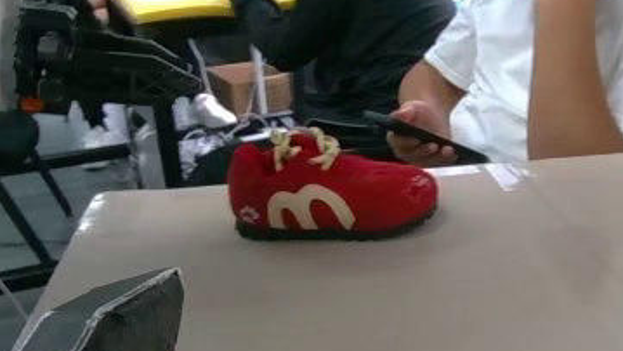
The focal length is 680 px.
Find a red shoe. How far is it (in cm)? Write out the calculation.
Location: (297, 188)
Endpoints: (228, 184), (436, 184)
Size in the image = 436 - 228 = 208 px
Physical size ≈ 15.5 cm
Depth = focal length · physical size / size in the image = 680 · 15.5 / 208 = 50.7 cm
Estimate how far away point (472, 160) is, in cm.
85.4
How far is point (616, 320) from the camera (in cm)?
38.8
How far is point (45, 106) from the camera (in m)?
0.413
